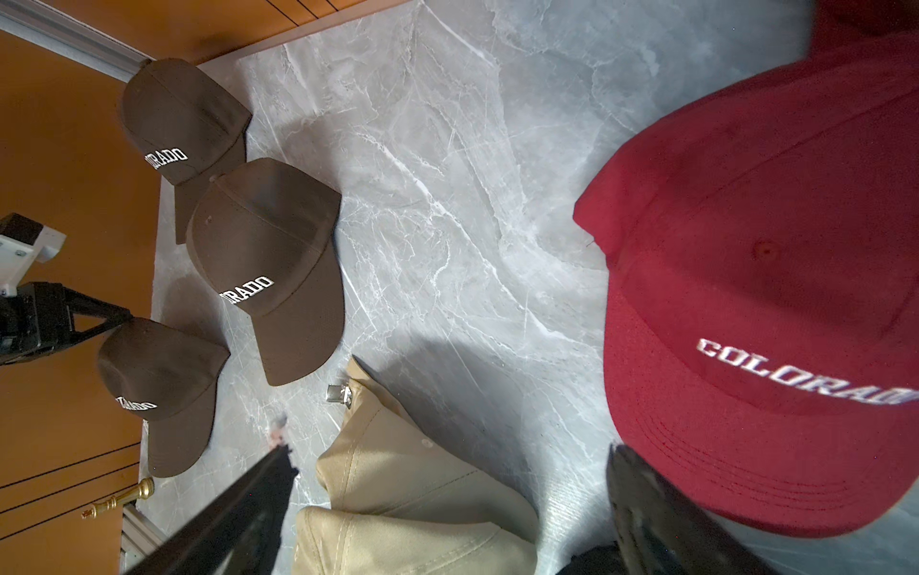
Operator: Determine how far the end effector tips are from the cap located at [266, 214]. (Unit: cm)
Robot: 29.1cm
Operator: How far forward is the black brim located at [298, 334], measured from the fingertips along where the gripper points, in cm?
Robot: 22.9cm
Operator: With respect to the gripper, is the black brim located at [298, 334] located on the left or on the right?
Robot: left
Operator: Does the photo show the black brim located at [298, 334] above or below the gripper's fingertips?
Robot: above
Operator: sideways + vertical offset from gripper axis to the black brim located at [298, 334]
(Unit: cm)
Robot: left: 16.9cm / down: 11.9cm
